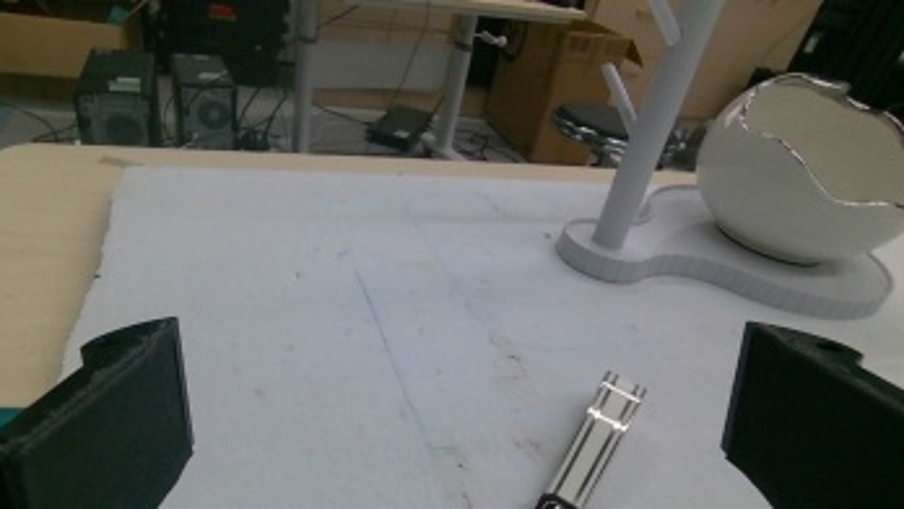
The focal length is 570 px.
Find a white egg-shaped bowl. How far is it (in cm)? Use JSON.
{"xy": [796, 201], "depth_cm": 34.0}
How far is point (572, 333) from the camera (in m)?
0.300
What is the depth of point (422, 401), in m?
0.242
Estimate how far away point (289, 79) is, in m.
2.598
